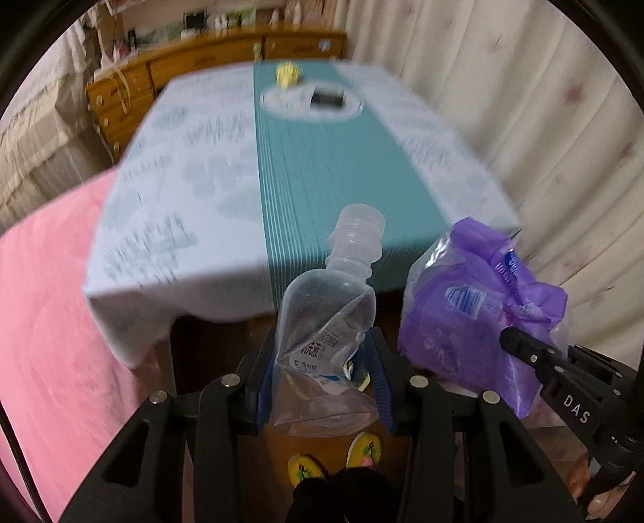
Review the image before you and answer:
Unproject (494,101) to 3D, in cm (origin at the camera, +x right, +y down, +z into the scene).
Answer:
(35.7, -35.0, 32.2)

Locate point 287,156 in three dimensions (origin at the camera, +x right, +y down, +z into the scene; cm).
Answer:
(-4.6, -16.2, 31.7)

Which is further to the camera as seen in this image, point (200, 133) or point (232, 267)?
point (200, 133)

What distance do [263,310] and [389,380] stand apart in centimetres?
26.8

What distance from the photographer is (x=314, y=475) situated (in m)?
0.604

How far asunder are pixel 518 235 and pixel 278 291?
0.411 m

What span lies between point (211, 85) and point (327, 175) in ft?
1.463

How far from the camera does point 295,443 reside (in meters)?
0.691

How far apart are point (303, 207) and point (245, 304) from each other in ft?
0.449

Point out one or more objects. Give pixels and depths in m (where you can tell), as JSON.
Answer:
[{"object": "cloth-draped table", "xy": [169, 169], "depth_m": 0.291}, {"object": "crushed clear plastic bottle", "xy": [328, 318]}]

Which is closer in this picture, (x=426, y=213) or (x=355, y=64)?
(x=426, y=213)

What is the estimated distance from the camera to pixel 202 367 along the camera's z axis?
2.501ft

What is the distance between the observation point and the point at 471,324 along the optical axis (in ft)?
0.491

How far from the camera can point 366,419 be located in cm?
9.9

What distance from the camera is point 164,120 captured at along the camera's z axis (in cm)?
35.4

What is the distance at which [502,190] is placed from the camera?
38.5 centimetres

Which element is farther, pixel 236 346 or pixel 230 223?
pixel 236 346

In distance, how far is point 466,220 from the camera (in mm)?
147
